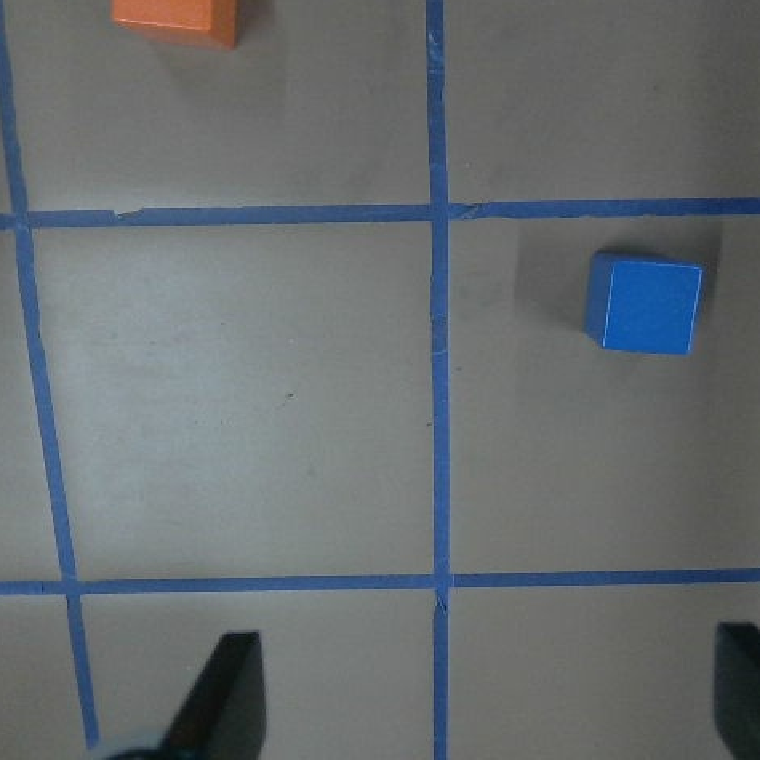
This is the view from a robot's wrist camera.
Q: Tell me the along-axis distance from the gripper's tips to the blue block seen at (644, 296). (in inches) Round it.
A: About 10 in.
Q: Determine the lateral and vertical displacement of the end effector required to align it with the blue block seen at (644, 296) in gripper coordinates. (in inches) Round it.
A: Go 4 in to the right and 3 in up.
